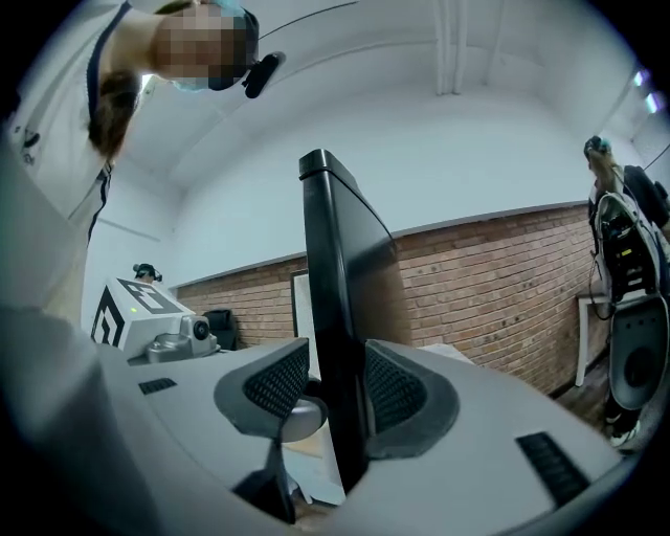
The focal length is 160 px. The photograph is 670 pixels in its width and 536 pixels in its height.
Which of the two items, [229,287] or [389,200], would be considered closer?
[389,200]

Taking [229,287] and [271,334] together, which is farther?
[229,287]

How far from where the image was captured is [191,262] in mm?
1464

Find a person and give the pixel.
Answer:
(601, 159)

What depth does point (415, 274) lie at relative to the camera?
88.6cm

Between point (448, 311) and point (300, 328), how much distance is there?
2.669ft

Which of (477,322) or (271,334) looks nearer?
(477,322)

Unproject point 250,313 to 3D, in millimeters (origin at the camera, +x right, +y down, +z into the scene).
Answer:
(-707, 413, 1195)

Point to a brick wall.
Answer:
(492, 282)

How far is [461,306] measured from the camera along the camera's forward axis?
0.765 metres

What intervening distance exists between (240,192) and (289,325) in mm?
1354

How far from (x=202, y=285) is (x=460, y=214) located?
2417 mm

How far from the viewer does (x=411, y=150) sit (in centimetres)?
90.0

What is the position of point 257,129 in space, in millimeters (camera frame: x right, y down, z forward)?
(-968, -1658, 1477)

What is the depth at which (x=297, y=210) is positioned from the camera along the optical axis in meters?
1.080

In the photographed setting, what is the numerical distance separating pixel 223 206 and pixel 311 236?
6.082ft

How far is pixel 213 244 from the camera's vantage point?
135.6cm

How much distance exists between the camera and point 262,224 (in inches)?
45.96

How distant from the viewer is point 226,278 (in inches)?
53.93
